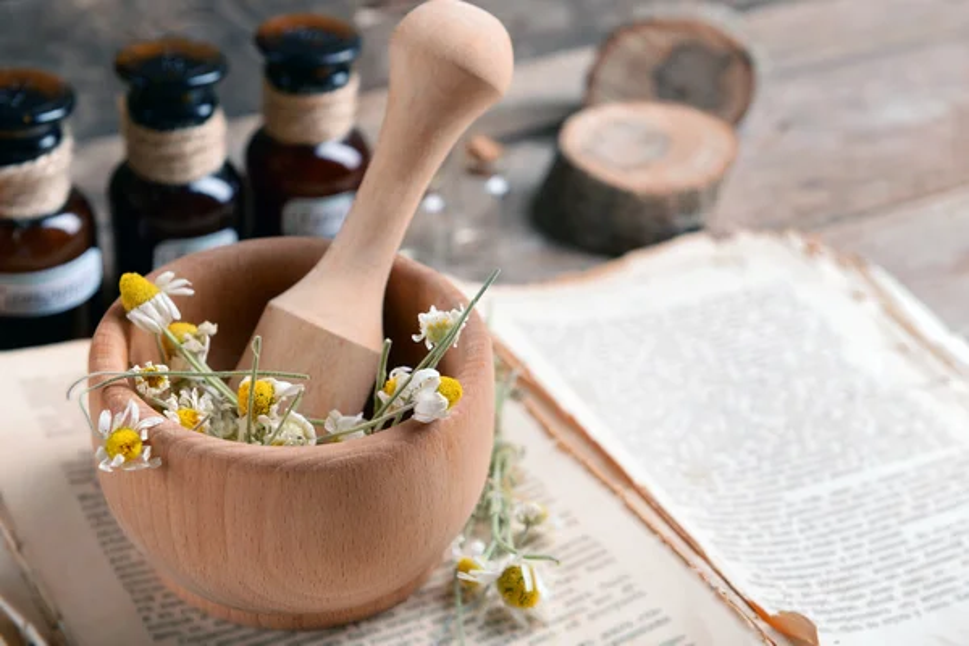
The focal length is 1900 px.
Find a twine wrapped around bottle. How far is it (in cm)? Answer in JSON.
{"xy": [175, 149], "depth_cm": 64.1}
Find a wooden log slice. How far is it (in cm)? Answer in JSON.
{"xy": [633, 175], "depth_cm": 74.1}
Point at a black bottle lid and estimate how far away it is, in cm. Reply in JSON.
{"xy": [170, 81], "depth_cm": 62.7}
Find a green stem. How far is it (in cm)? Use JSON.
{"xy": [173, 373], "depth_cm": 51.0}
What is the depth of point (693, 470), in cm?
60.5
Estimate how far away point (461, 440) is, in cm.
50.9
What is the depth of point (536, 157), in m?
0.82
